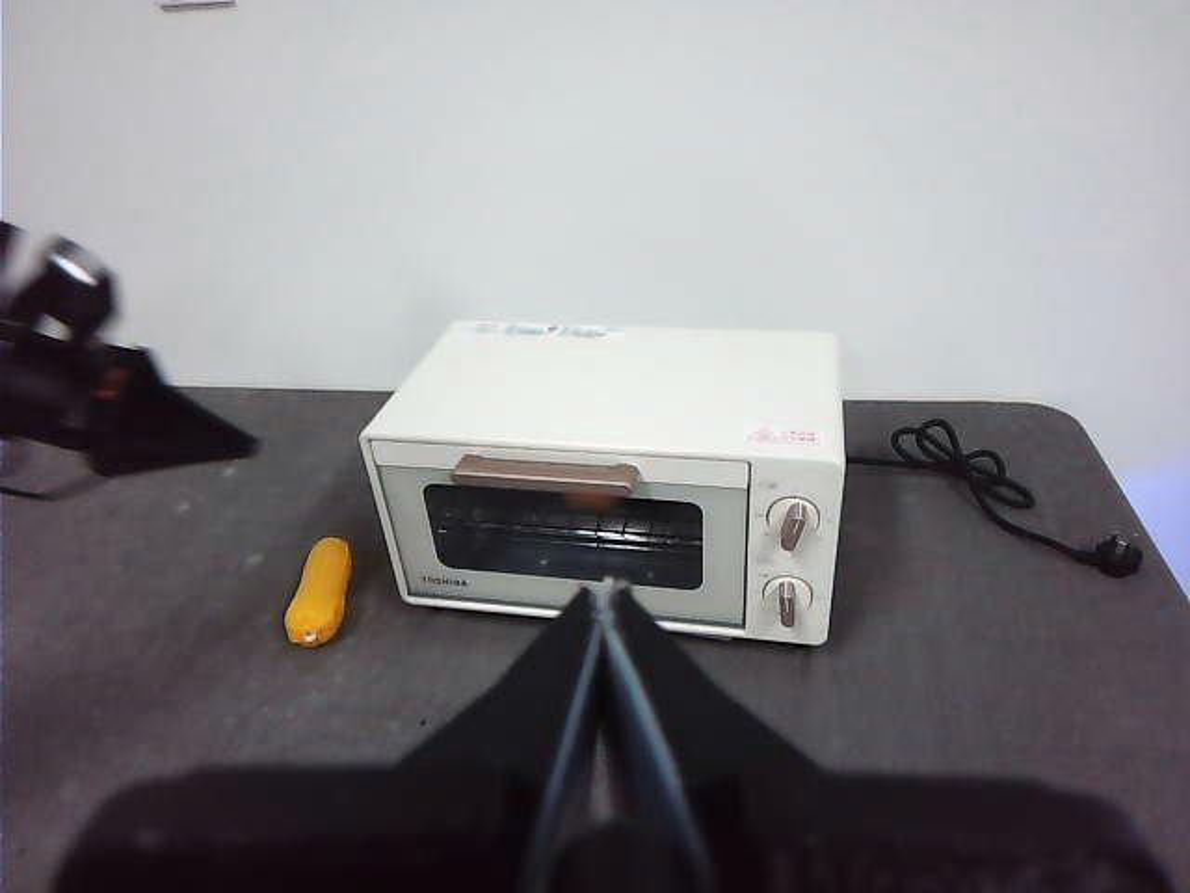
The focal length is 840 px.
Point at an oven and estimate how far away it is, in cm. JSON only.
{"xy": [614, 467], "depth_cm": 59.8}
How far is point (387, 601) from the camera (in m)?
0.759
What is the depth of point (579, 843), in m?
0.111
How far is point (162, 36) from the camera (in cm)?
90.6
